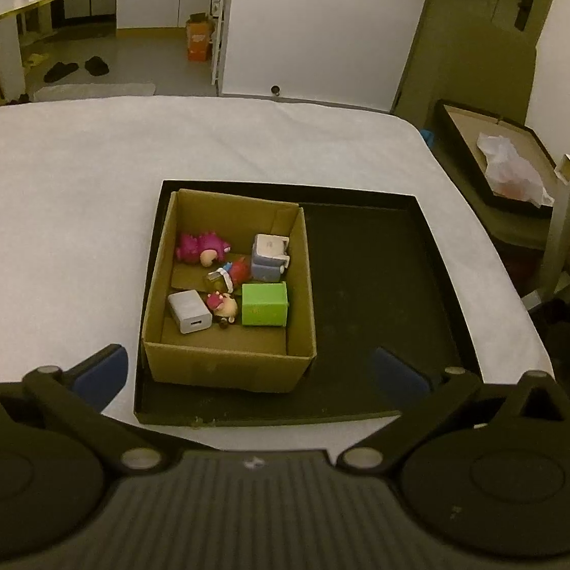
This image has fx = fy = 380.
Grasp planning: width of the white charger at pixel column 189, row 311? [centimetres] Something like 3.7 centimetres.
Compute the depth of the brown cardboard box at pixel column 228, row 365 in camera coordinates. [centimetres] Roughly 31.8 centimetres from the viewpoint.
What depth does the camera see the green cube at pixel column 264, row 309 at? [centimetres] Its depth is about 39.2 centimetres.
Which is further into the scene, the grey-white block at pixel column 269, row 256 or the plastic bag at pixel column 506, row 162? That would be the plastic bag.
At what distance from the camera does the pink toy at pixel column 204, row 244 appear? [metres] Somewhere near 0.446 metres.
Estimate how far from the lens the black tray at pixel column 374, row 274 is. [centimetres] Close to 50.2 centimetres.
